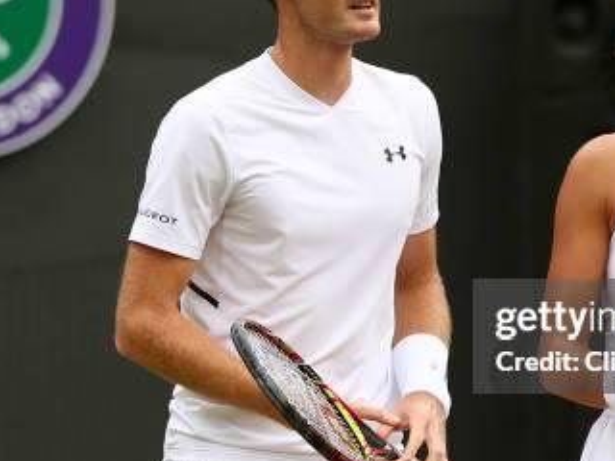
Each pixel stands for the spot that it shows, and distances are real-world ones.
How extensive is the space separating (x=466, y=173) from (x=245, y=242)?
6.05 metres

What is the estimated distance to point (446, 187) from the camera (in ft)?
50.1

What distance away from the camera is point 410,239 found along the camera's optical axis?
9897mm

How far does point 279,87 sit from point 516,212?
6.01 metres

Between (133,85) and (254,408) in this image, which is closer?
(254,408)

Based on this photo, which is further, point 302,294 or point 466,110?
point 466,110

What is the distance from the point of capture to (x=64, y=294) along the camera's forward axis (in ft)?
47.3

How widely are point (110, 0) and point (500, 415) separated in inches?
79.5

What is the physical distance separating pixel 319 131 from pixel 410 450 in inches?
30.4

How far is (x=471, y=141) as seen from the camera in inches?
601

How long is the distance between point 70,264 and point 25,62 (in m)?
0.64

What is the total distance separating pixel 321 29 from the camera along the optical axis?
9.38m

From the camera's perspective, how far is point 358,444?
28.7 ft

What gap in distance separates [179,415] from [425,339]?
53 cm

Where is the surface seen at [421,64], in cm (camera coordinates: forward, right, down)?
(1514, 34, -50)

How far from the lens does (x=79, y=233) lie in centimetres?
1443

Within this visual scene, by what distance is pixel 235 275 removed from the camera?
9.30 meters

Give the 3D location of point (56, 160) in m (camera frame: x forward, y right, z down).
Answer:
(14.34, -0.71, -0.20)

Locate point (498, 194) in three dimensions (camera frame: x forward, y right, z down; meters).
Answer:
(15.40, 0.58, -0.11)

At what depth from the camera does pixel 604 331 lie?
9.88 metres

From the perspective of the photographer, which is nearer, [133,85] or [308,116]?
[308,116]
